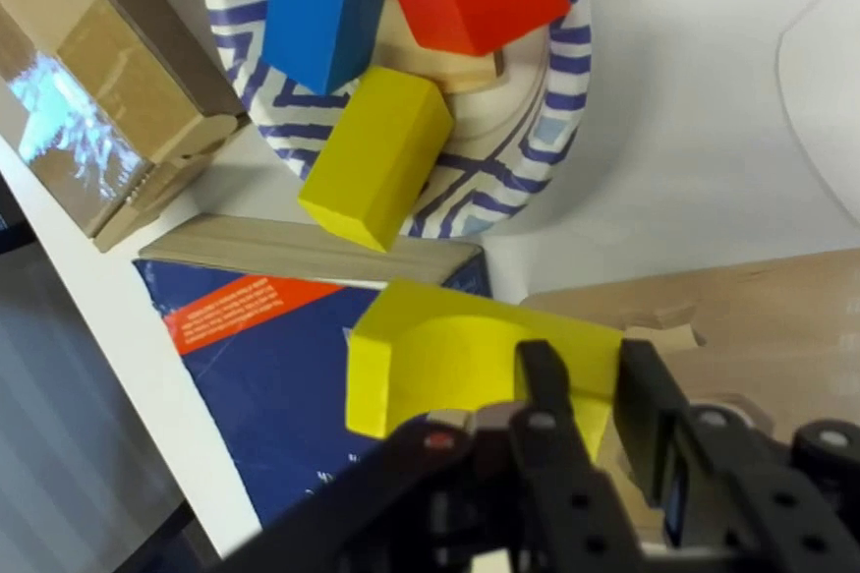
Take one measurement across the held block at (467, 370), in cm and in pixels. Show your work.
Actual size ≈ 6.4 cm
Opposite edges: (348, 353), (614, 391)
Apparent size = sqrt((614 - 348)^2 + (391 - 353)^2) = 269 px
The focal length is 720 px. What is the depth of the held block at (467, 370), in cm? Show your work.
Depth = focal length * actual size / apparent size = 720 * 6.4 / 269 = 17.1 cm
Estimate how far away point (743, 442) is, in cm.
12.1
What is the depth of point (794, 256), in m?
0.245
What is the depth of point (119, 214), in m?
0.355
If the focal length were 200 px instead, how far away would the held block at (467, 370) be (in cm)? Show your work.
Depth = focal length * actual size / apparent size = 200 * 6.4 / 269 = 4.8 cm
